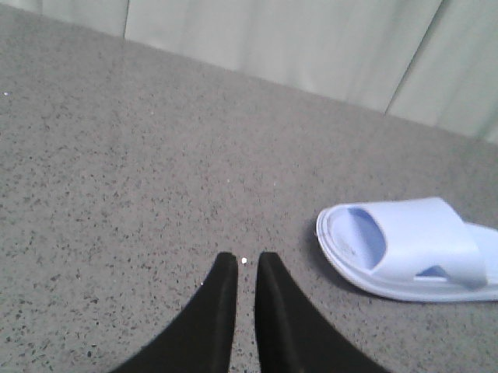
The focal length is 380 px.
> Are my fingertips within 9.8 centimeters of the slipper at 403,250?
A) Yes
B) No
B)
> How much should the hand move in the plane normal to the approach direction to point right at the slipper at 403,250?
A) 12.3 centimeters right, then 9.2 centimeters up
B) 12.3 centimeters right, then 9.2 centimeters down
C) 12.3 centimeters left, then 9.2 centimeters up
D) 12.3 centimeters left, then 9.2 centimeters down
B)
